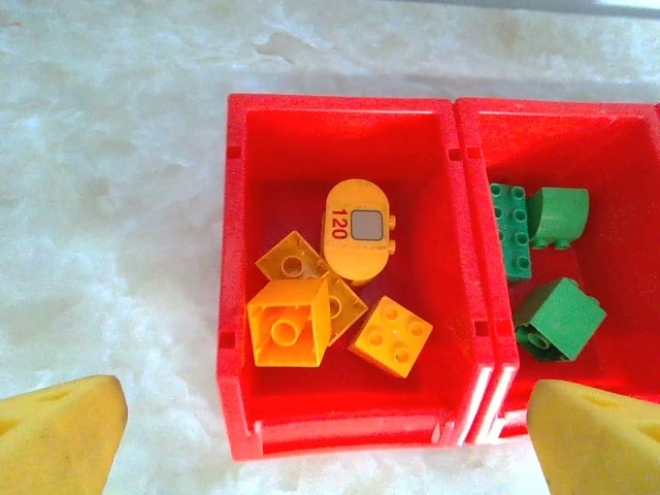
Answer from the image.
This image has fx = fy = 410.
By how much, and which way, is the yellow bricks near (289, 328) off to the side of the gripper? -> Left by 1.8 centimetres.
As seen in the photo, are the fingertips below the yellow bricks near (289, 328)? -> Yes.
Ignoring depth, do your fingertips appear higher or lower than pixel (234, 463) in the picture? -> Higher.
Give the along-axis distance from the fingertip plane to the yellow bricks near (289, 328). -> 9.1 centimetres.
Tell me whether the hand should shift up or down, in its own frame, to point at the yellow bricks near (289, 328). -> Down.
